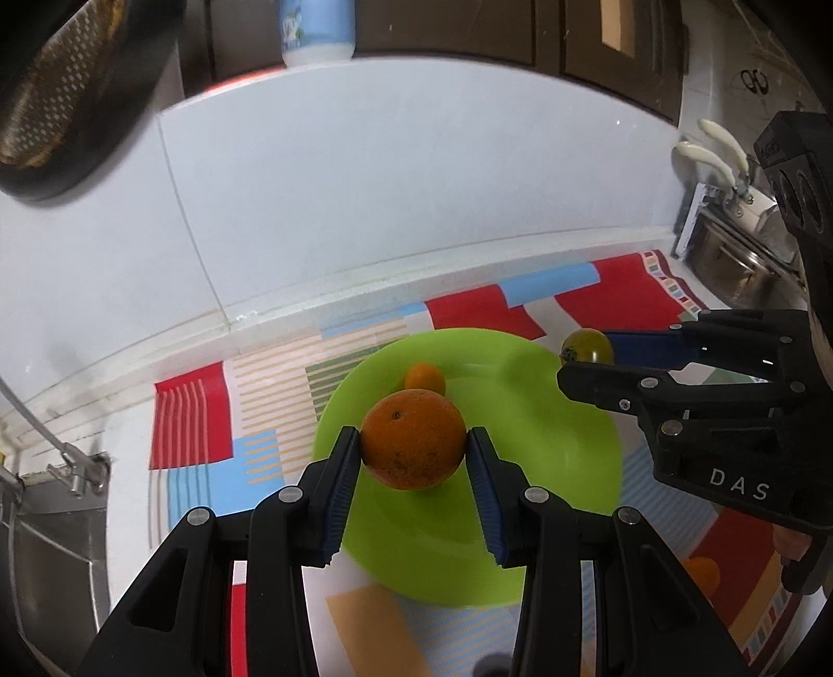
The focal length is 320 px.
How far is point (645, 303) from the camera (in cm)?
33.6
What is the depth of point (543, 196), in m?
0.30
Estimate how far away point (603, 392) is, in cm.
10.9
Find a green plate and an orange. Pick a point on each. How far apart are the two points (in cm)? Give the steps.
Green plate: pixel (572, 442), depth: about 21.0 cm
Orange: pixel (412, 440), depth: about 10.6 cm
Offset across the image: about 12.4 cm
Depth offset = 21.0 - 10.6 = 10.4 cm
Straight-line distance = sqrt(offset across the image^2 + depth offset^2) = sqrt(12.4^2 + 10.4^2) = 16.2 cm
